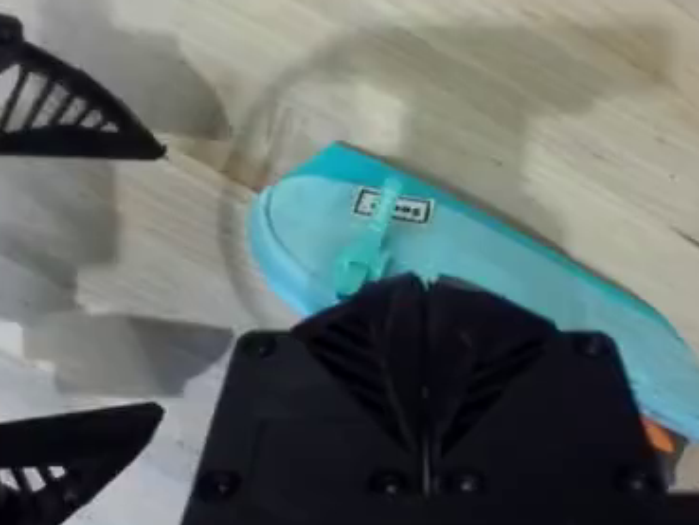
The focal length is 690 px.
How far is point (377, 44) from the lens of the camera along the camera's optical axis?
13.00 inches

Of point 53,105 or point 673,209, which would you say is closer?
point 53,105

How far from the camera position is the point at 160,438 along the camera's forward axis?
0.38 meters

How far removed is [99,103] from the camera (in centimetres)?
24.4

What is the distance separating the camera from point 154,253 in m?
0.36

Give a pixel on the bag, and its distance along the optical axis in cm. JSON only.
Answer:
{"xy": [326, 224], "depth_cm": 28.7}

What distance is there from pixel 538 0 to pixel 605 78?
1.95 inches

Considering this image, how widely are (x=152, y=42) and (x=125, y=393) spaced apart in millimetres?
179

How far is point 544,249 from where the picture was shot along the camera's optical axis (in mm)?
325

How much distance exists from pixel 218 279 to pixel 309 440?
0.24 m

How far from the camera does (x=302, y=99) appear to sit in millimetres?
339

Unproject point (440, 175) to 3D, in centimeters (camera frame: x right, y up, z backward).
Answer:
(4.5, 4.4, -34.2)

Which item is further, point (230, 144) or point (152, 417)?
point (230, 144)

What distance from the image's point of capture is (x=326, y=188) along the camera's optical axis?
30.8 cm

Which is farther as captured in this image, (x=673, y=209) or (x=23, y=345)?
(x=23, y=345)

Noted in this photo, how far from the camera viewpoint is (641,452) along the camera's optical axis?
11.4 centimetres

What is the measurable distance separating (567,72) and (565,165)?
45mm

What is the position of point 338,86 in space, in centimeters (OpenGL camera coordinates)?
(-0.5, 8.6, -33.6)
